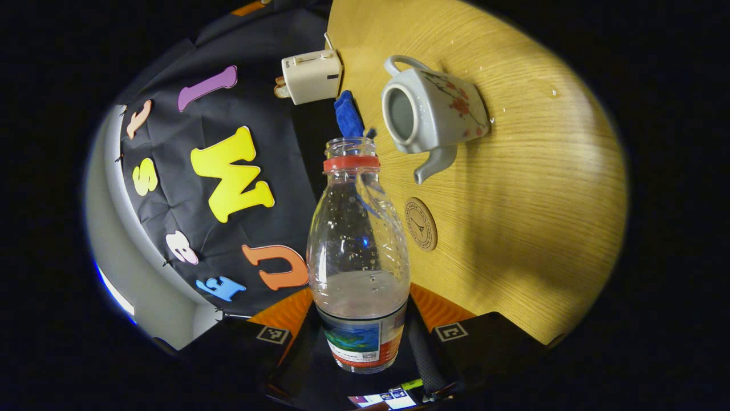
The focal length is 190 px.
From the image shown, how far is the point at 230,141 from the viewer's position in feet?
1.54

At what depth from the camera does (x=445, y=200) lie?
8.85 inches

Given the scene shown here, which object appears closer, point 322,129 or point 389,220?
point 389,220

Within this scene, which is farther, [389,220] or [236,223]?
[236,223]

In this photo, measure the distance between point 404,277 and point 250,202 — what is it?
0.64 meters

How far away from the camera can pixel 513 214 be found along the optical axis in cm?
12.4

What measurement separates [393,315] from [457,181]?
17.7 cm

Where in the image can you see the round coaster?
(421, 223)

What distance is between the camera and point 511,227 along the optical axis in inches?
5.06

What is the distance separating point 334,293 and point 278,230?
61.2 centimetres

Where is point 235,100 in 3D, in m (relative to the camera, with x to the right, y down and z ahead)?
(-0.470, -0.445, 0.418)

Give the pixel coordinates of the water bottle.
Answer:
(358,257)

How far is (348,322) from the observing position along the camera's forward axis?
0.08m

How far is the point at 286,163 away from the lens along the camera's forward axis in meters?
0.54

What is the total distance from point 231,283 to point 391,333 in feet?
3.27

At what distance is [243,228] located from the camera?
59.3cm

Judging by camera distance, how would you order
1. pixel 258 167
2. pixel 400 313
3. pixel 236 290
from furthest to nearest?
pixel 236 290 > pixel 258 167 > pixel 400 313

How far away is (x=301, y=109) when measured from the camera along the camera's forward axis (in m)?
0.50

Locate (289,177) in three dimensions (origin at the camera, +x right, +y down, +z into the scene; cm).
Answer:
(-24.9, -11.6, 55.9)
